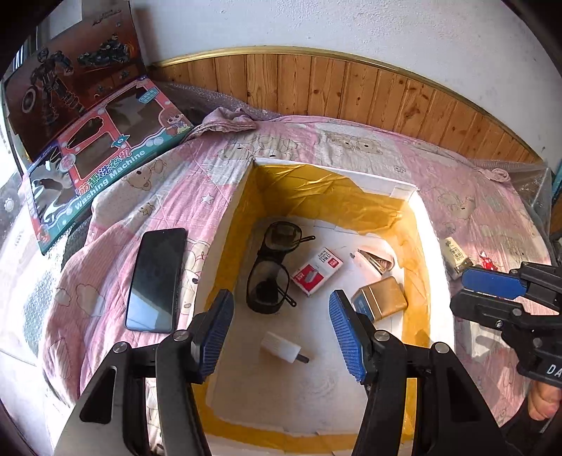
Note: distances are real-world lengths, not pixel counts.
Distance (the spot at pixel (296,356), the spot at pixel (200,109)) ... 26.7 inches
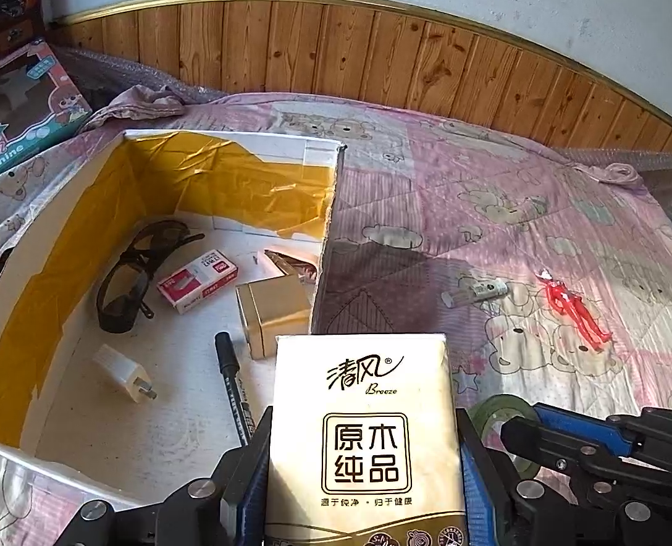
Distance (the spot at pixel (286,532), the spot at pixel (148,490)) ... 7.9 inches
